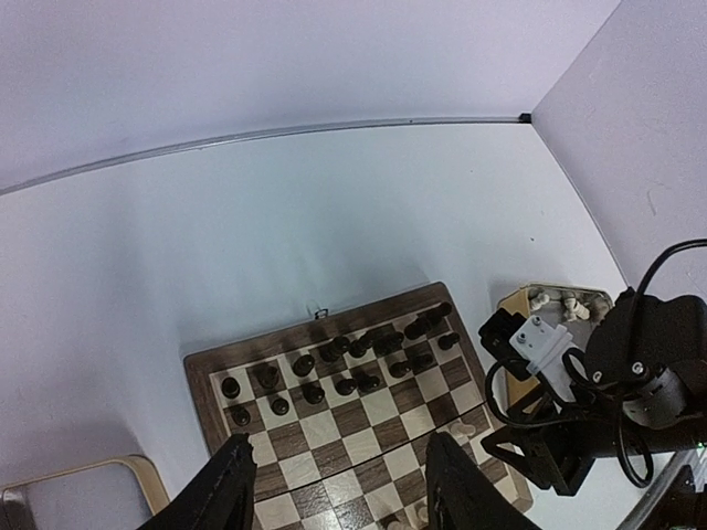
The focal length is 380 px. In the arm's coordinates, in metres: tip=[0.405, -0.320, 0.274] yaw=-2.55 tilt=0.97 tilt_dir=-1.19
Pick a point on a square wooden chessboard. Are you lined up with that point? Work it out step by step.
Square wooden chessboard: pixel (329, 452)
Where the gripper would land if it went straight down: (260, 445)
Offset right in the image ≈ 0.060 m
Offset up in the image ≈ -0.004 m
Image right, in the arm's axes = (cos(yaw), sin(yaw)) = (cos(-2.55), sin(-2.55)) = (-0.830, -0.558)
Image up, in the arm's axes = (-sin(yaw), cos(yaw)) = (0.558, -0.830)
Move = offset right × image right + offset up × image up = 0.060 × (-0.830, -0.558) + (-0.004) × (0.558, -0.830) = (-0.052, -0.030) m
Target = tip + move = (0.405, -0.320) + (-0.052, -0.030) = (0.353, -0.350) m
Distance to move = √((-0.052)² + (-0.030)²) = 0.060 m
Lined up (within 0.02 m)? 0.060 ≥ 0.02, so no
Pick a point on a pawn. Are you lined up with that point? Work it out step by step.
Pawn: pixel (303, 364)
Where the gripper would land if it went straight down: (260, 445)
Offset right in the image ≈ 0.028 m
Offset up in the image ≈ 0.070 m
Image right, in the arm's axes = (cos(yaw), sin(yaw)) = (cos(-2.55), sin(-2.55)) = (-0.830, -0.558)
Image up, in the arm's axes = (-sin(yaw), cos(yaw)) = (0.558, -0.830)
Move = offset right × image right + offset up × image up = 0.028 × (-0.830, -0.558) + 0.070 × (0.558, -0.830) = (0.016, -0.074) m
Target = tip + move = (0.405, -0.320) + (0.016, -0.074) = (0.421, -0.394) m
Distance to move = √(0.016² + (-0.074)²) = 0.076 m
Lined up (within 0.02 m)? 0.076 ≥ 0.02, so no
